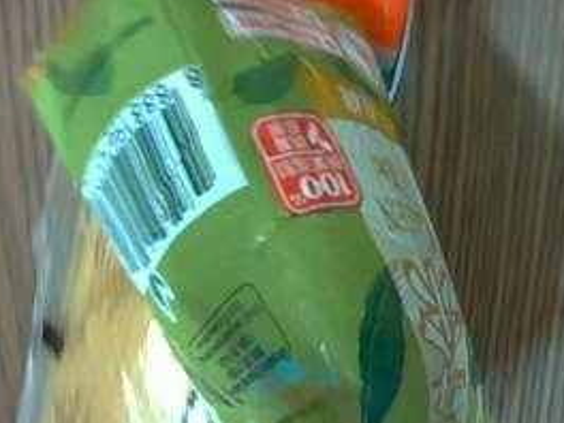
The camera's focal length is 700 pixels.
In camera coordinates, pixel (1, 135) has a depth of 24 centimetres.
The camera is separated from pixel (3, 419) by 26 centimetres.
The extra depth of pixel (526, 293) over pixel (176, 287) is 8 centimetres.
The distance from pixel (558, 415) to pixel (3, 419) is 20 centimetres.
Relative to the camera, pixel (152, 338) sits at a depth of 17 centimetres.
From pixel (152, 338) to pixel (526, 293) it is 10 centimetres.
Relative to the camera, pixel (558, 415) sits at a depth of 18 centimetres.
